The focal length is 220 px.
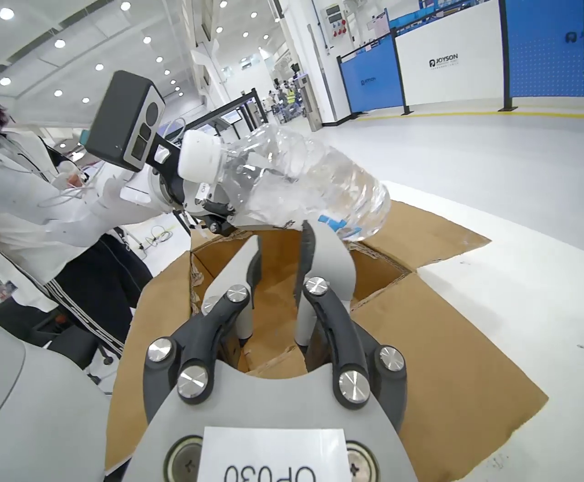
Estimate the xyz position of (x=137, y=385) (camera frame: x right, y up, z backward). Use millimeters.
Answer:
(-156, -168, -250)

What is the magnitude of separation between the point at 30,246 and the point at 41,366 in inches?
20.77

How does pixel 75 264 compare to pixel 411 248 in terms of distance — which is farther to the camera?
pixel 75 264

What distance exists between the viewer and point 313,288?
94 millimetres

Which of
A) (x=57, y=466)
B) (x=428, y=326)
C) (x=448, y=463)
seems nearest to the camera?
(x=448, y=463)

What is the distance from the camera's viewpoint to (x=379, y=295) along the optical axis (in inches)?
7.72

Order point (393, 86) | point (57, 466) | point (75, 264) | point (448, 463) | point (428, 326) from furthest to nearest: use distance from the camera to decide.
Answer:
point (393, 86) → point (75, 264) → point (57, 466) → point (428, 326) → point (448, 463)

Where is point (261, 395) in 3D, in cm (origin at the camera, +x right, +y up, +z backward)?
(-0.4, -4.4, -6.2)

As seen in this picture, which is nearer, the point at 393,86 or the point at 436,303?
the point at 436,303

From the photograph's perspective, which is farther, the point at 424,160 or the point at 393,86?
the point at 393,86

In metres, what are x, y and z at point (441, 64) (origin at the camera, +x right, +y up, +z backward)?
(1.933, 2.008, -2.240)

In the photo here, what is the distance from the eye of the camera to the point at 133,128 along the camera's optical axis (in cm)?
15.7

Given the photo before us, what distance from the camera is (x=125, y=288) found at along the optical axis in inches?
34.99

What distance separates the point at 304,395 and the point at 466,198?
176.3cm

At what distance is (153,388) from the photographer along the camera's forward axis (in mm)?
64

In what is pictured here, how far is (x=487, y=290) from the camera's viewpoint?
0.967 ft

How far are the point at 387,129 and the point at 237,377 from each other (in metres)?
3.49

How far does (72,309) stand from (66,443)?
60.2 centimetres

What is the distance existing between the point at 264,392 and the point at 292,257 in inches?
17.97

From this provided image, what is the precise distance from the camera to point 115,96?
0.507 feet

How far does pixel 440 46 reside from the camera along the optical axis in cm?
214.6

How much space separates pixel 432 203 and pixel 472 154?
1767 mm

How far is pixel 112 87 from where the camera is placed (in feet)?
0.51
